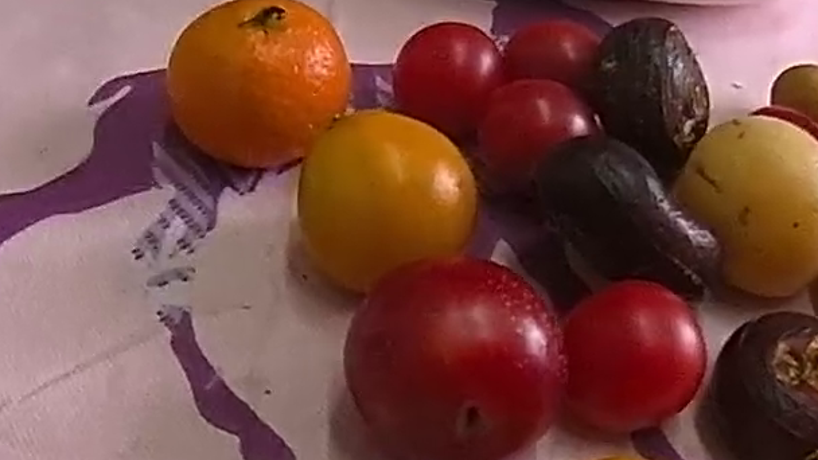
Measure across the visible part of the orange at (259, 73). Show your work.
Actual span ≈ 4.3 cm
Opposite edges: (195, 146), (315, 11)
Span in pixels = √((315 - 195)² + (146 - 11)²) = 181 px
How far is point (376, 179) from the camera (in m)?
0.159
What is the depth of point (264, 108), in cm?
18.1
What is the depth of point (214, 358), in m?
0.168
